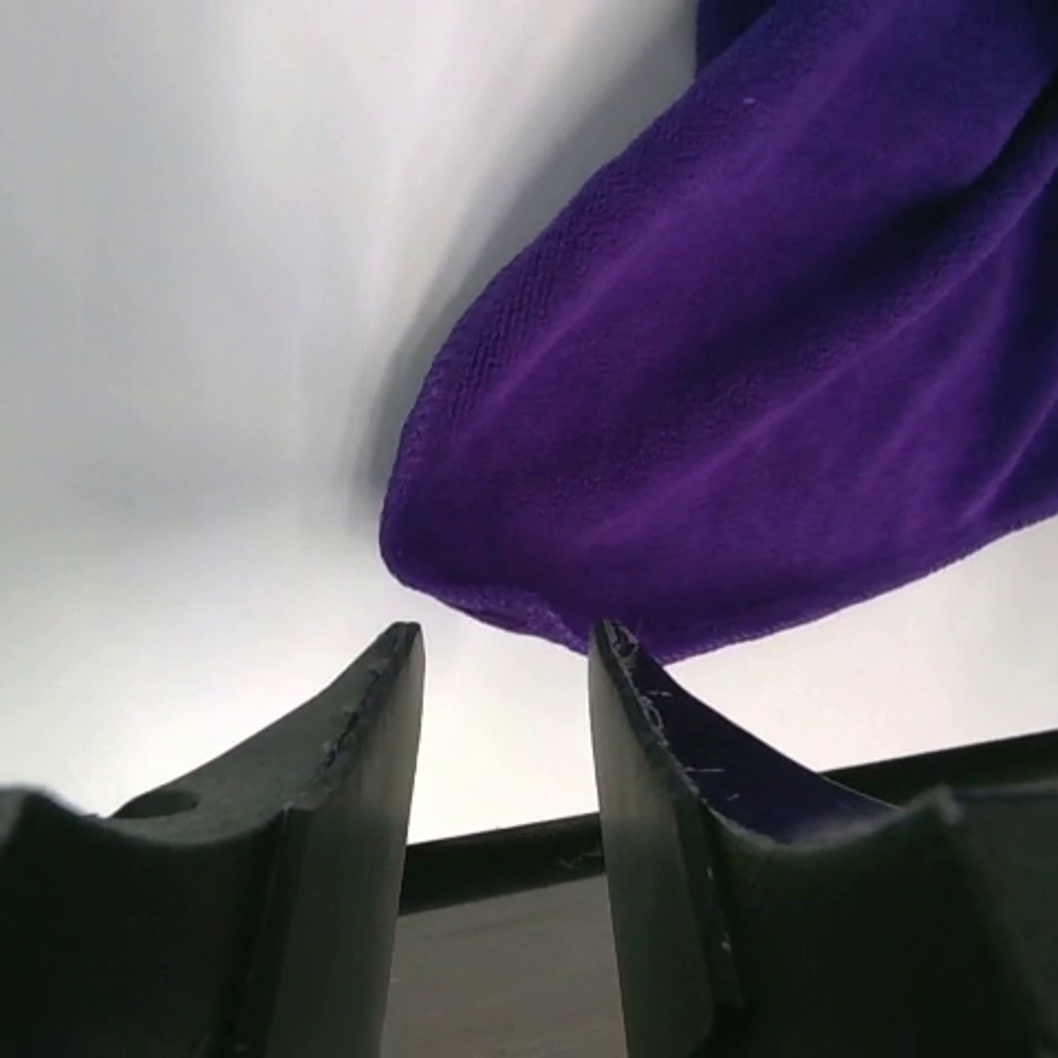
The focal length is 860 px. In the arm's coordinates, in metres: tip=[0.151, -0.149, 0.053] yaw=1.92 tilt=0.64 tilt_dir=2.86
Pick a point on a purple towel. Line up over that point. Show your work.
Purple towel: at (880, 298)
Spot straight below the gripper: (423, 551)
Offset right in the picture ≈ 0.113 m
Offset up in the picture ≈ 0.048 m
Picture right, in the arm's axes = (cos(yaw), sin(yaw)) = (cos(1.92), sin(1.92)) = (-0.342, 0.940)
Picture up, in the arm's axes = (-sin(yaw), cos(yaw)) = (-0.940, -0.342)
Move = offset right · picture right + offset up · picture up = 0.113 · (-0.342, 0.940) + 0.048 · (-0.940, -0.342) = (-0.084, 0.090) m
Target = tip + move = (0.151, -0.149) + (-0.084, 0.090) = (0.067, -0.059) m
Length of the move = √((-0.084)² + 0.090²) = 0.123 m
Already lined up (within 0.02 m)? 0.123 ≥ 0.02, so no
